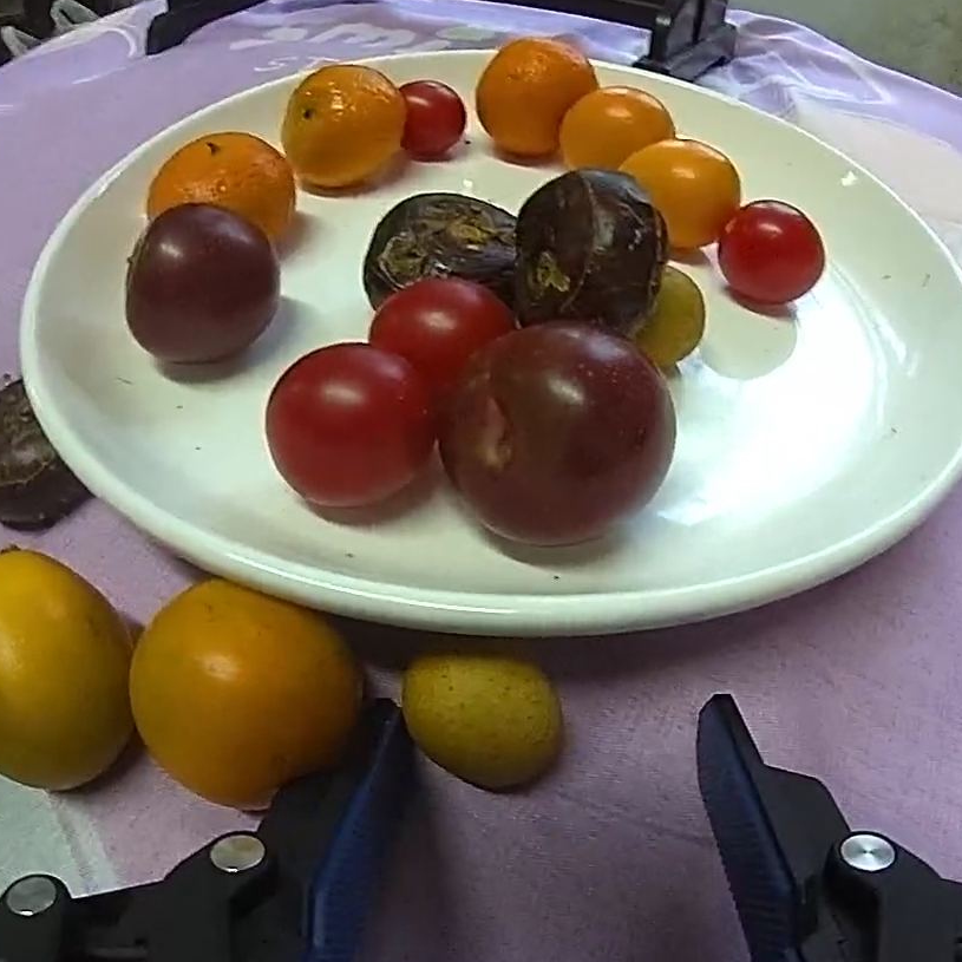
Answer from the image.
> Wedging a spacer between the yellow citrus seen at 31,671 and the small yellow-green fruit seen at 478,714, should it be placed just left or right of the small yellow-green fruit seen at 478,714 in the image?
Left
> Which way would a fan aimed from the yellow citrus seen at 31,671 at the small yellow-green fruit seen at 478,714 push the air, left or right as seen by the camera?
Right
